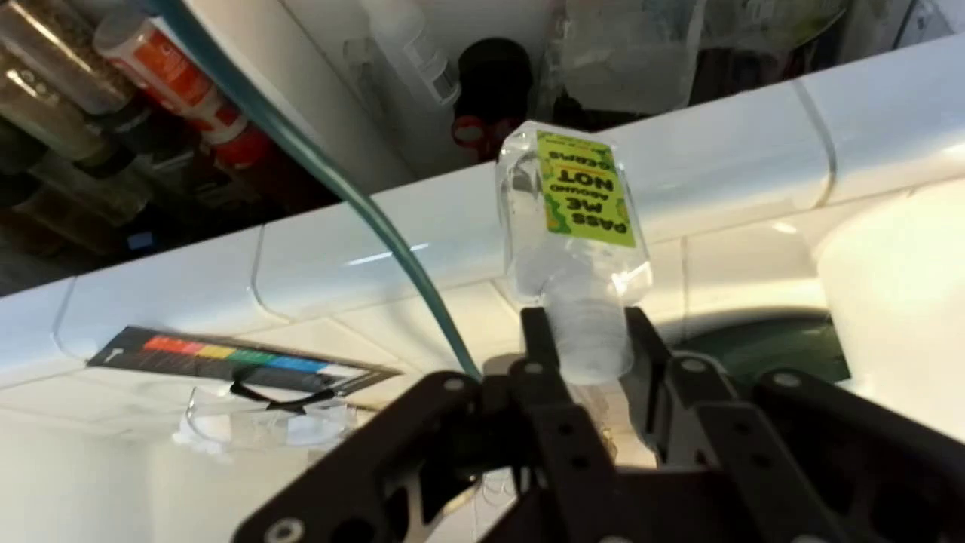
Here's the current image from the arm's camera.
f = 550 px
Operator: Someone behind the camera has a finger on the smaller translucent white bottle at column 577, row 259. Should I tell them to slide it left or right to reach the small white bottle at column 413, row 53?
(A) left
(B) right
Robot: (A)
Operator: If the smaller translucent white bottle at column 577, row 259 slides left in the image, does the sideways gap between it and the small white bottle at column 413, row 53 get smaller?
(A) yes
(B) no
Robot: (A)
